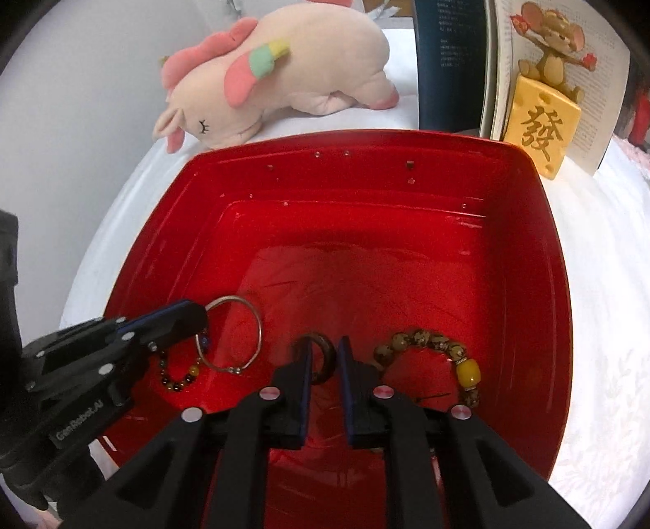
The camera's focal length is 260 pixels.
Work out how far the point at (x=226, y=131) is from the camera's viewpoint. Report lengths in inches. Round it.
11 in
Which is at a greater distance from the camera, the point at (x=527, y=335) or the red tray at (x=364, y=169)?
The red tray at (x=364, y=169)
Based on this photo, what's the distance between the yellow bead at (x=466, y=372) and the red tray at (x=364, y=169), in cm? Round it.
14 cm
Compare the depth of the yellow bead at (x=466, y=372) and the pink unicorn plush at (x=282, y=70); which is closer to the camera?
The yellow bead
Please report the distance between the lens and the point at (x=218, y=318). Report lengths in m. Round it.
0.18 m
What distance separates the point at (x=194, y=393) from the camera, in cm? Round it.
15 cm
